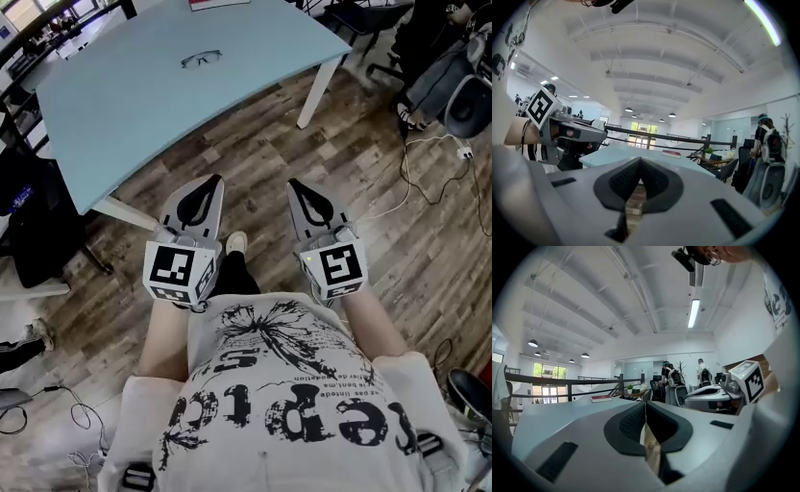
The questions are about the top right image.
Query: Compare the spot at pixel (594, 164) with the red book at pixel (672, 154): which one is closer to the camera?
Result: spot at pixel (594, 164)
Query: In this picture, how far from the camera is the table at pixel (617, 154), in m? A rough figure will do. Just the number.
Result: 0.76
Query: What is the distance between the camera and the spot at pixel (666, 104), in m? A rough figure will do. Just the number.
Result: 6.29
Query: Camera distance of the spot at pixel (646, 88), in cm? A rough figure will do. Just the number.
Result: 457
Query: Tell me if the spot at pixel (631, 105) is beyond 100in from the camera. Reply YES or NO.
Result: YES
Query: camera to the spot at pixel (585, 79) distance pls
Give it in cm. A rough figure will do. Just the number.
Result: 227
